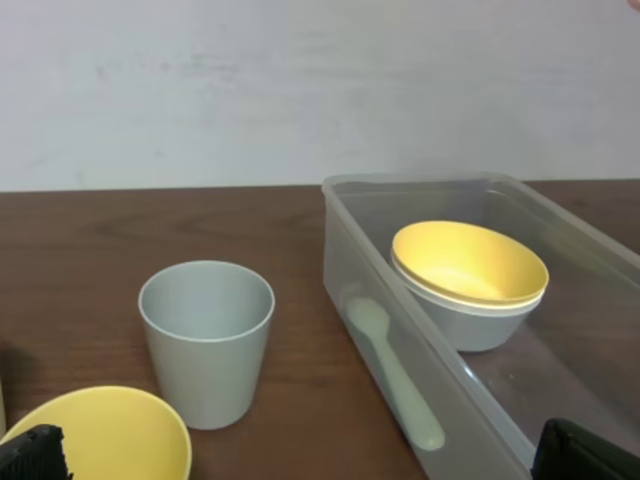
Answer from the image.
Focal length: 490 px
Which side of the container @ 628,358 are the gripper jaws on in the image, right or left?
left
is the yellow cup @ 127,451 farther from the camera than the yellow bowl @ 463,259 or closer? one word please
closer
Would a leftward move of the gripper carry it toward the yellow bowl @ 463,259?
no
